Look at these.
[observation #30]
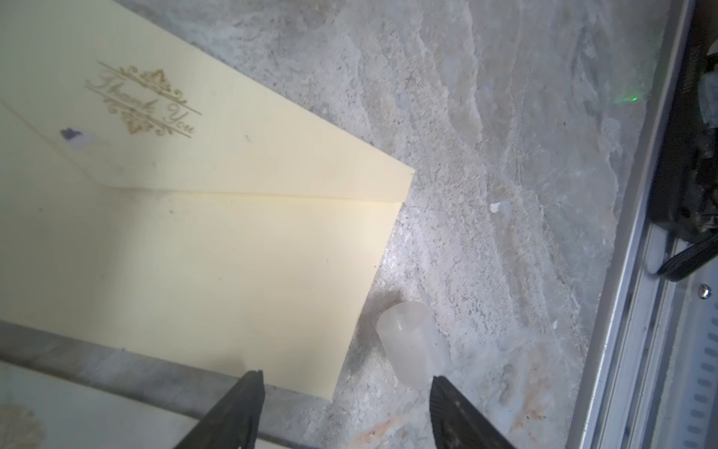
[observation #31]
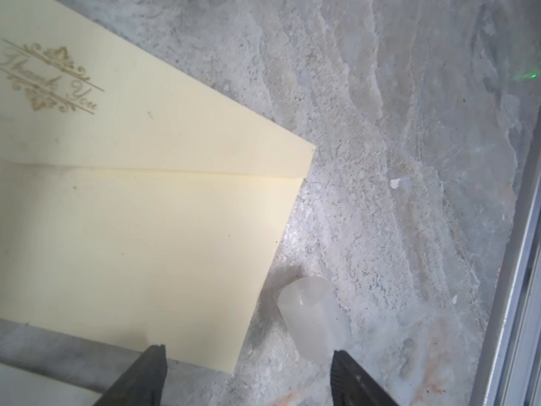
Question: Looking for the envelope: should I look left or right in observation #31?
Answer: left

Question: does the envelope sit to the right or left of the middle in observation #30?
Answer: left

